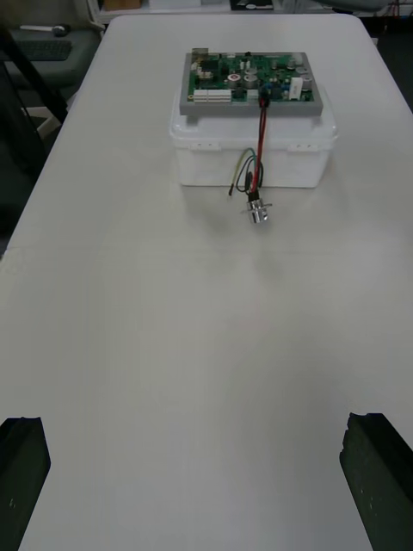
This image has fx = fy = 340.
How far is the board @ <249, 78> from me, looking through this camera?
46.7 centimetres.

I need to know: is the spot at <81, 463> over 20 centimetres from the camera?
Yes.

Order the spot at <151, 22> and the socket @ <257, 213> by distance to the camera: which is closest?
The socket @ <257, 213>.

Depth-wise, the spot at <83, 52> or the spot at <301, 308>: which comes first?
The spot at <301, 308>.

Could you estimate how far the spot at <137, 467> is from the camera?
34.8 centimetres.

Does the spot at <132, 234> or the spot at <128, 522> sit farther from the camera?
The spot at <132, 234>.

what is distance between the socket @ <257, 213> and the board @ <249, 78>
18.7 centimetres.

